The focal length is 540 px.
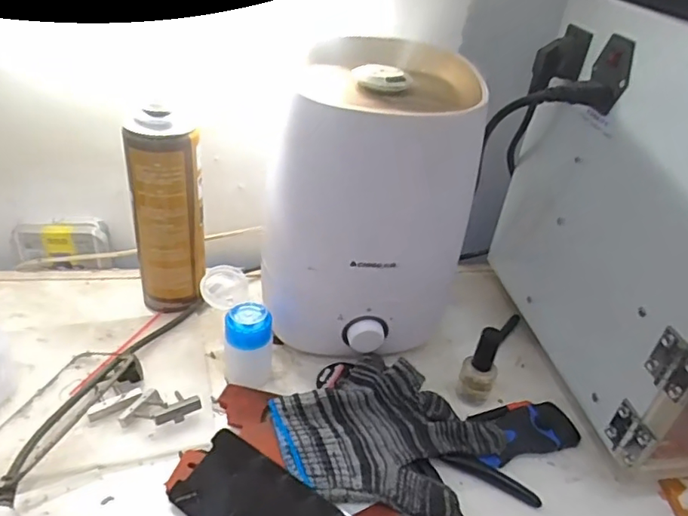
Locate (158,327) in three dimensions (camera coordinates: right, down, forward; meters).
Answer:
(-0.182, 0.068, 0.533)

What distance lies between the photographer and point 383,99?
42.5cm

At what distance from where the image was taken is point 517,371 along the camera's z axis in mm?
555

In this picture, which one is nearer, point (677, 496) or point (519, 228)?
point (677, 496)

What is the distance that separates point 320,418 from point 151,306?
229 millimetres

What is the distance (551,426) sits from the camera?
47.6 cm

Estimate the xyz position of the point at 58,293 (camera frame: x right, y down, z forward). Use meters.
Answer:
(-0.298, 0.037, 0.568)

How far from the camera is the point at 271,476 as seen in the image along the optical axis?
1.326ft

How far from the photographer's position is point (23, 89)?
1.819ft

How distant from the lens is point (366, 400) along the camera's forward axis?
468 millimetres

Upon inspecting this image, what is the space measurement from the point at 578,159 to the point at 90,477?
478 millimetres

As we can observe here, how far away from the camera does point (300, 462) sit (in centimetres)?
41.6

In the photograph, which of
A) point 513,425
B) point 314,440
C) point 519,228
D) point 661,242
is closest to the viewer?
point 661,242

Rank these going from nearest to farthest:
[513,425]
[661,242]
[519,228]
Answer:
[661,242], [513,425], [519,228]

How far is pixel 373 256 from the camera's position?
45.3 centimetres

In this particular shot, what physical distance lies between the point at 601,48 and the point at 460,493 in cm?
38.3

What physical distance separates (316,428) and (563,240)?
281mm

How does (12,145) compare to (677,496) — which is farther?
(12,145)

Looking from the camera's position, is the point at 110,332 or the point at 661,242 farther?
the point at 110,332

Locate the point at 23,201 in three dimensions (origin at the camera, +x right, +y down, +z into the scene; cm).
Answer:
(-35.6, -6.3, 60.5)

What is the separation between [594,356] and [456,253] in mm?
148

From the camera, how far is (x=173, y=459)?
42.7 centimetres

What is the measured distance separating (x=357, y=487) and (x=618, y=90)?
36.9 centimetres
